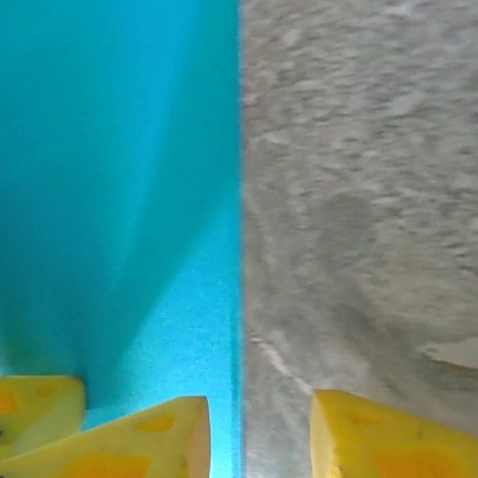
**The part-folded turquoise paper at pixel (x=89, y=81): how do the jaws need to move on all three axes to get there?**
left: 0.039 metres, up: 0.047 metres and forward: 0.055 metres

